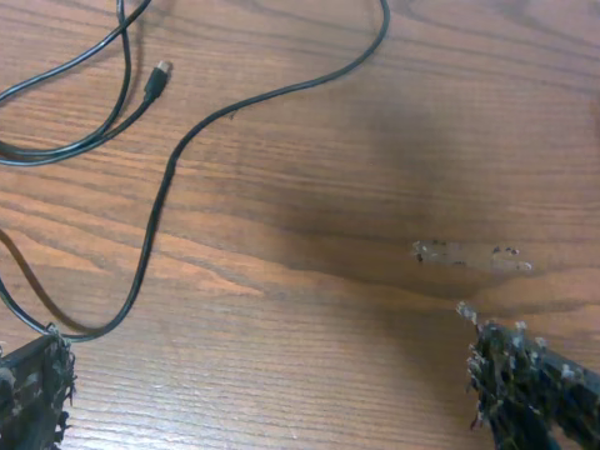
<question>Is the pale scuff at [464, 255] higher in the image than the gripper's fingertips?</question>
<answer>yes</answer>
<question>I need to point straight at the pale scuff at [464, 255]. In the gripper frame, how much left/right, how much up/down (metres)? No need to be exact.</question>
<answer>0.14 metres right, then 0.06 metres down</answer>
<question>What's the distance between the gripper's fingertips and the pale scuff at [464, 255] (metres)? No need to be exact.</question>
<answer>0.23 metres</answer>
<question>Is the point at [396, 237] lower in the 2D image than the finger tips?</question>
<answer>no</answer>
